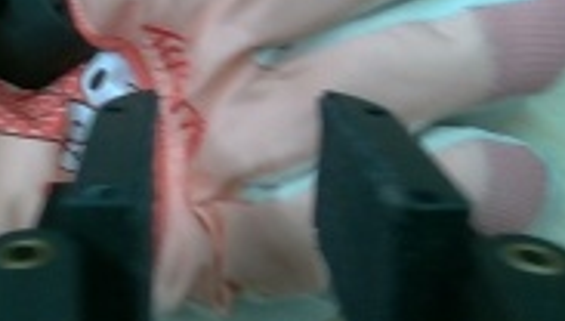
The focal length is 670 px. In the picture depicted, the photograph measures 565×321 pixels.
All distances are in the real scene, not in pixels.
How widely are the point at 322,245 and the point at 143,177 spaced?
0.033 m

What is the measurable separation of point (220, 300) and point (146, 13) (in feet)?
0.198

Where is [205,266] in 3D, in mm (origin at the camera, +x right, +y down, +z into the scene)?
(-16, 21, 134)

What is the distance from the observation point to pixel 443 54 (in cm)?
13.3

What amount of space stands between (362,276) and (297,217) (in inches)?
1.85

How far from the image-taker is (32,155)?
12.6cm

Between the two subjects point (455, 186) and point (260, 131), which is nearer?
point (455, 186)

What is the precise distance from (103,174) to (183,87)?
0.060 meters

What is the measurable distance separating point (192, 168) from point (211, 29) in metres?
0.028

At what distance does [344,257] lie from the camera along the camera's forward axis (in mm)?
91

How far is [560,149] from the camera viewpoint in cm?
17.5

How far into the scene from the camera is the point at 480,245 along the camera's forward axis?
3.01 inches

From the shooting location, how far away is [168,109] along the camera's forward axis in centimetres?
13.4

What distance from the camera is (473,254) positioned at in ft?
0.248

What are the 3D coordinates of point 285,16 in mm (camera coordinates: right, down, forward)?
(0, -28, 130)

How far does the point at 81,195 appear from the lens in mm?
73

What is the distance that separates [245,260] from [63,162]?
41 millimetres

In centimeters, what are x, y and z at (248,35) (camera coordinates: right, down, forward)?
(-0.7, -2.4, 13.0)

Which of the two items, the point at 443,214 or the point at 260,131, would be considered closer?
the point at 443,214

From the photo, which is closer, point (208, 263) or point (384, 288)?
point (384, 288)

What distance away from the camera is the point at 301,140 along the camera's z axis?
0.132 m
